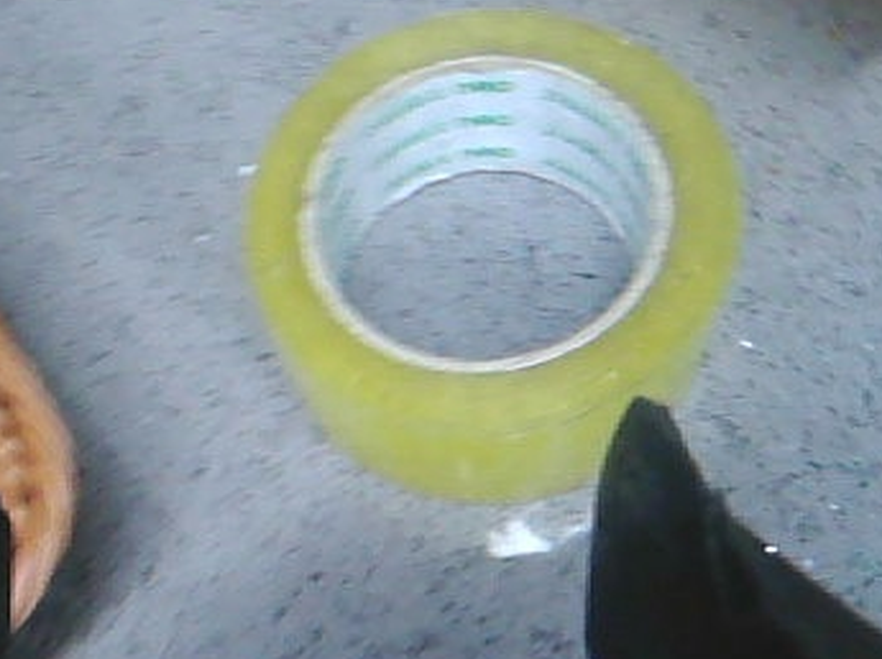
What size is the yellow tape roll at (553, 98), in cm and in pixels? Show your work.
Physical size ~ 11.6 cm
Edges: (394, 477), (574, 21)
Size in pixels = sqrt((574 - 394)**2 + (477 - 21)**2) = 490 px
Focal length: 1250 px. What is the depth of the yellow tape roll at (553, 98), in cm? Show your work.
Distance from the camera = focal length * physical size / size in pixels = 1250 * 11.6 / 490 = 29.6 cm
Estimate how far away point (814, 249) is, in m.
0.31
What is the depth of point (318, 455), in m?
0.31
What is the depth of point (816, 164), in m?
0.33
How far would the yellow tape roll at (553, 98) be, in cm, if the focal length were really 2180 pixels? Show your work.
Distance from the camera = focal length * physical size / size in pixels = 2180 * 11.6 / 490 = 51.6 cm
